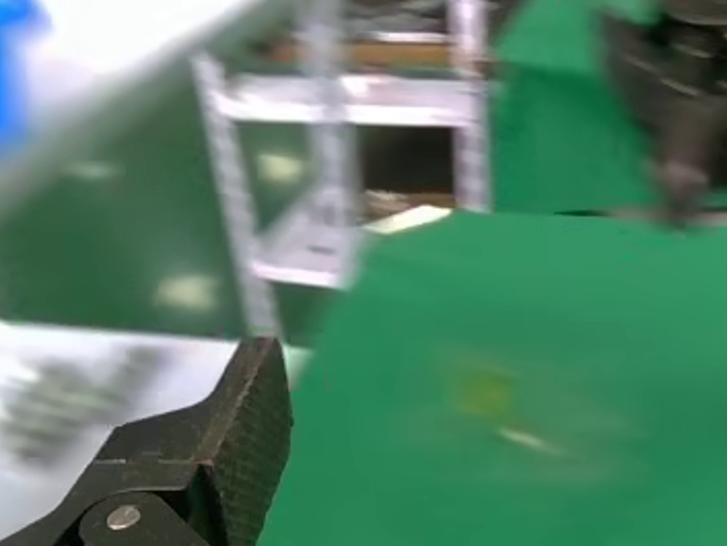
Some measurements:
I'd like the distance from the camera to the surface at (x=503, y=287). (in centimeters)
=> 74.7 centimeters
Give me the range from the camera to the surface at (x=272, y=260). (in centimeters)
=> 170.1 centimeters
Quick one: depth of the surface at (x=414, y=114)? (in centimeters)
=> 143.5 centimeters
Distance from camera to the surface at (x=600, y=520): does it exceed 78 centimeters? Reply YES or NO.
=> NO
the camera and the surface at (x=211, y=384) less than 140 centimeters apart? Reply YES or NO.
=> YES
